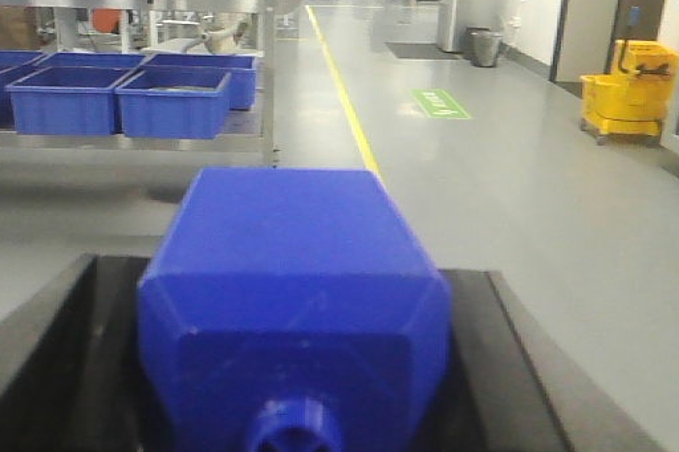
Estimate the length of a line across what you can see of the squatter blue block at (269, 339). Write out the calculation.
Real span ≈ 4.0 cm
Endpoints: (137, 338), (449, 342)
Apparent span = sqrt((449 - 137)^2 + (342 - 338)^2) = 312 px
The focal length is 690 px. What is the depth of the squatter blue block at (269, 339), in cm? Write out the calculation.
Depth = focal length * real span / apparent span = 690 * 4.0 / 312 = 8.8 cm
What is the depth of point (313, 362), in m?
0.083
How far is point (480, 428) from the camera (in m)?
0.075
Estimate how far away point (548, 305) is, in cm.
205.4
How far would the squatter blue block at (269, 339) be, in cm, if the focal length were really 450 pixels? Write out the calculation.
Depth = focal length * real span / apparent span = 450 * 4.0 / 312 = 5.8 cm
